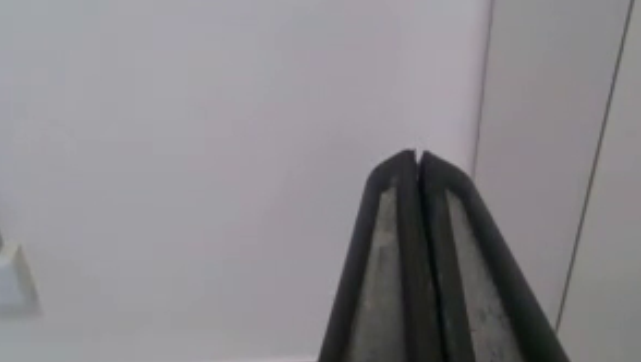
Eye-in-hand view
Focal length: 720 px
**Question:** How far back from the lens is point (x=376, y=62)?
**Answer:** 26.0 inches

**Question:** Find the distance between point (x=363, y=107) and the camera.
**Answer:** 26.9 inches

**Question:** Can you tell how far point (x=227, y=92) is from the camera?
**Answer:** 26.4 inches

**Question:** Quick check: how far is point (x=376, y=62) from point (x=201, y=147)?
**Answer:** 7.4 inches

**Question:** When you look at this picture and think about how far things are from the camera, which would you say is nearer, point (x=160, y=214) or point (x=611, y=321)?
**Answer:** point (x=611, y=321)

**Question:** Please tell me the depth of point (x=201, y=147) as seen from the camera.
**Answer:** 27.5 inches

